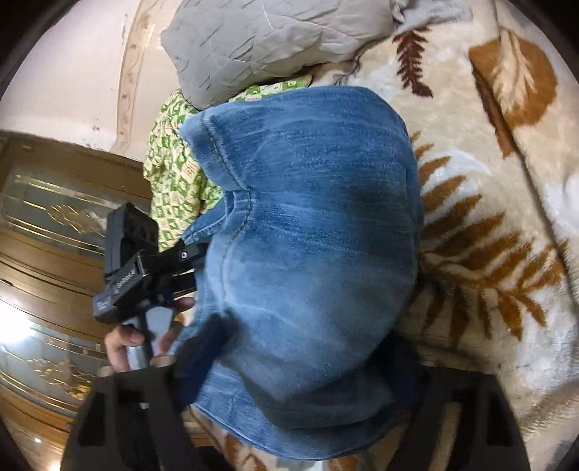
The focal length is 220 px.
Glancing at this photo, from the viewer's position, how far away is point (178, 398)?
6.1 centimetres

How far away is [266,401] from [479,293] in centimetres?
11.5

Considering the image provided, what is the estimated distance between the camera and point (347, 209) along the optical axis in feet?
0.279

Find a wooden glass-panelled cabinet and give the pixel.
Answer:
(54,225)

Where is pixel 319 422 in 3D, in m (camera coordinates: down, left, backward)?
(0.076, -0.012, -0.080)

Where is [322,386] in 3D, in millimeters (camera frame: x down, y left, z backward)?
(56, -12, -83)

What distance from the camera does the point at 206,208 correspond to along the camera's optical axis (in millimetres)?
503

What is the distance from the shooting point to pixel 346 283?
0.276ft

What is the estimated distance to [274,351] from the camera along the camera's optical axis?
9.0cm

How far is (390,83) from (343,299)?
0.702 feet

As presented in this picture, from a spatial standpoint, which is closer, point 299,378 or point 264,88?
point 299,378

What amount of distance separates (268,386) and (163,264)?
112 mm

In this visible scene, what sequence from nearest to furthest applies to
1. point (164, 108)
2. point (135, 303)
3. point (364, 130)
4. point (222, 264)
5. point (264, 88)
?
1. point (364, 130)
2. point (222, 264)
3. point (135, 303)
4. point (264, 88)
5. point (164, 108)

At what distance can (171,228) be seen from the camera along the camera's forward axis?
596mm

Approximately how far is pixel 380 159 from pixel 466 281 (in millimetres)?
75

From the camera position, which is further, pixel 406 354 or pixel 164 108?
pixel 164 108

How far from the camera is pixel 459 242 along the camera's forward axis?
0.098 metres

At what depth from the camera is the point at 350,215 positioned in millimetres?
85
